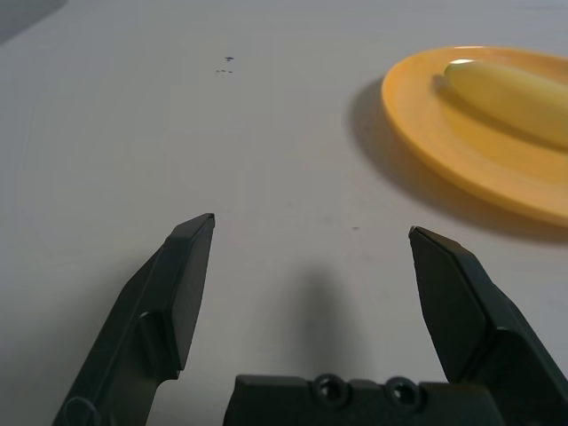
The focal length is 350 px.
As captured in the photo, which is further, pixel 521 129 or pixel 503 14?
pixel 503 14

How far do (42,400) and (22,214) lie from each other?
104 millimetres

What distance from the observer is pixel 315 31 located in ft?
1.11

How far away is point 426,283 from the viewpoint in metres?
0.11

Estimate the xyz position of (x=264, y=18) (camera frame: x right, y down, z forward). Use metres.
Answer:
(-0.021, -0.207, 0.366)

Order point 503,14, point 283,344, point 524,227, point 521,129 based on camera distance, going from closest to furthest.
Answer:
point 283,344 < point 524,227 < point 521,129 < point 503,14

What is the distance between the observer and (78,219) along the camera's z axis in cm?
18.2

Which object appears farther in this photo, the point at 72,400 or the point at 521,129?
the point at 521,129

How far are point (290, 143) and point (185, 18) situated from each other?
24.7cm

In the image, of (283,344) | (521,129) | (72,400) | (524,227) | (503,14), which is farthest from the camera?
(503,14)

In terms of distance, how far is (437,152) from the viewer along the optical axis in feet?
0.67

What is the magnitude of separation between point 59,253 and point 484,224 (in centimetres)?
20.9

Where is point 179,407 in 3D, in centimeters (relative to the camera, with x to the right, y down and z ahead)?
(-3.7, 6.8, 12.3)

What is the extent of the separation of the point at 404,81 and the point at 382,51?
0.08 metres

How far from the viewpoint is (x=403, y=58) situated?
0.30 meters

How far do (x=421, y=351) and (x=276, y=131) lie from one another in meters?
0.15

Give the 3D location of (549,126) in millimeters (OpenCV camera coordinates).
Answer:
(164, -55, 215)

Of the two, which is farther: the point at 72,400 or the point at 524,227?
the point at 524,227

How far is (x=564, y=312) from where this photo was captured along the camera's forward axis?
0.14m

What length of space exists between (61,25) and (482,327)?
44.0 centimetres

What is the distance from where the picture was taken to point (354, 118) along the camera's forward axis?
0.781ft

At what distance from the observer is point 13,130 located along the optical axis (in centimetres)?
23.5

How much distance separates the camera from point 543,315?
0.14 meters
